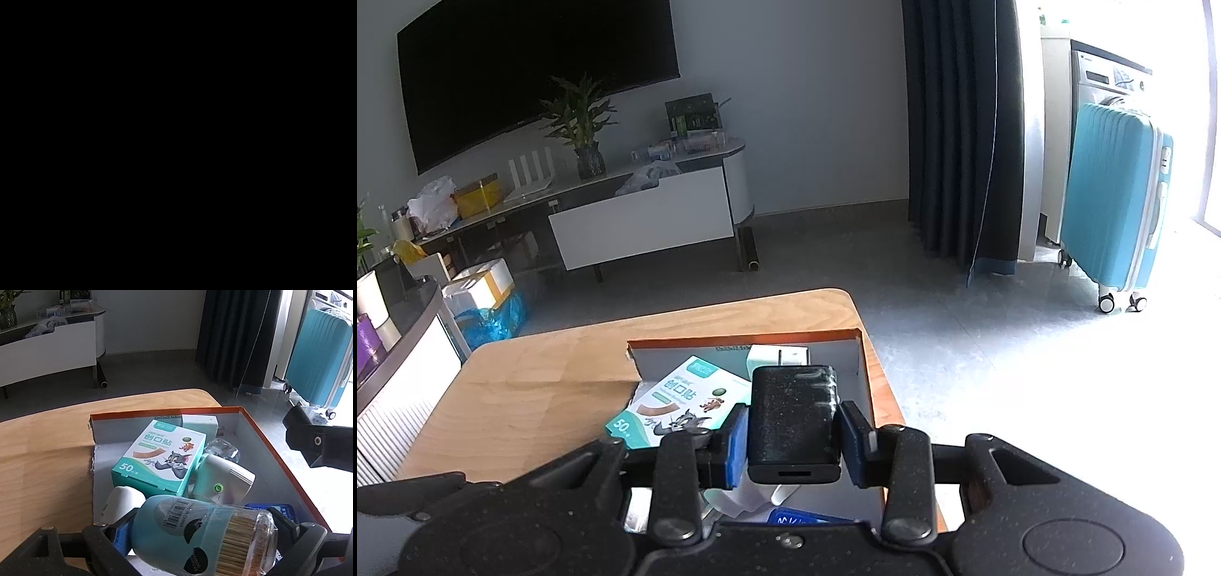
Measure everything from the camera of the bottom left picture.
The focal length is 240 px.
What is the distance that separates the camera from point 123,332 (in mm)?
1470

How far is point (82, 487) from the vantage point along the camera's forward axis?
27.0 cm

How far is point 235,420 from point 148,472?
0.192 meters

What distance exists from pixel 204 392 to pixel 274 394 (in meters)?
1.099

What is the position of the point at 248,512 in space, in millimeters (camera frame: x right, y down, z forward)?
(33, 37, 103)

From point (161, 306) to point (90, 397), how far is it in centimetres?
75.3

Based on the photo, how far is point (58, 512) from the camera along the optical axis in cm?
23.8

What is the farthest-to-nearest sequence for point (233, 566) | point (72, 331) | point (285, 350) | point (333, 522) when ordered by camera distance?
point (285, 350), point (72, 331), point (333, 522), point (233, 566)

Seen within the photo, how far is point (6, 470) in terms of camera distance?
0.282m

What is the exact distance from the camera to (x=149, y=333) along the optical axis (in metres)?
1.530

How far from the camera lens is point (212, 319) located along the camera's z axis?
1.385 metres

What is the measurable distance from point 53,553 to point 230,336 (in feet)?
4.404

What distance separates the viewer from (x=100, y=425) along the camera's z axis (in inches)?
12.59

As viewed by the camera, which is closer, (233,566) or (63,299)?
(233,566)

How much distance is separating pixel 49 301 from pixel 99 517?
4.723 feet

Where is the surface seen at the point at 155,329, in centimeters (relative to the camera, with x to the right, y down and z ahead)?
(-15.6, -70.1, 152.8)

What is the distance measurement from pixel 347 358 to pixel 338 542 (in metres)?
1.314

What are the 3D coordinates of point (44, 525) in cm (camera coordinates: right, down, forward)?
(-14.9, 9.6, 22.2)

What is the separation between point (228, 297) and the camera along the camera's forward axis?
3.819 feet

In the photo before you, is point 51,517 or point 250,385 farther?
point 250,385

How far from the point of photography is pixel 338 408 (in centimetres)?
138.8

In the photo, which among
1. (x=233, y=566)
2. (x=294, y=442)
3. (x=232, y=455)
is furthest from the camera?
(x=232, y=455)

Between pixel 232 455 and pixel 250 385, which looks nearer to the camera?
pixel 232 455
